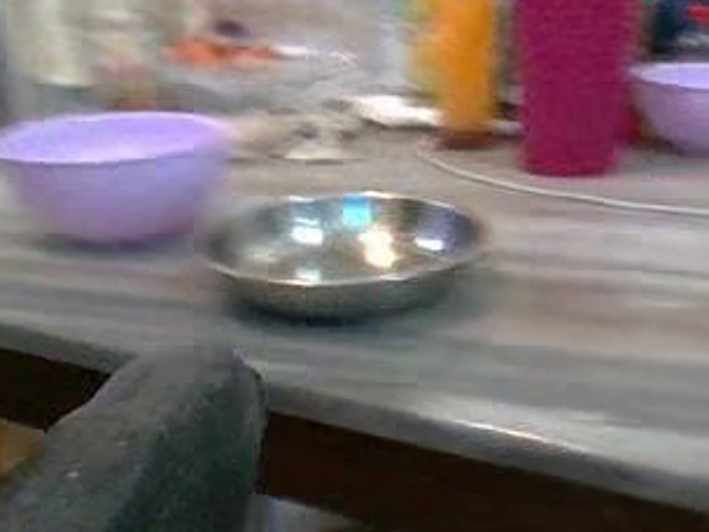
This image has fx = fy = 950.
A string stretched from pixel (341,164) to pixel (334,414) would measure 357 mm.
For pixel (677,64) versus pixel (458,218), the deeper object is pixel (677,64).
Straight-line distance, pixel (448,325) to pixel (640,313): 87 mm.
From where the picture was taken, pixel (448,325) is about 414 mm away.
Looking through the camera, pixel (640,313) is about 414 mm away.
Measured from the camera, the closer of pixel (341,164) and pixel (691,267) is pixel (691,267).
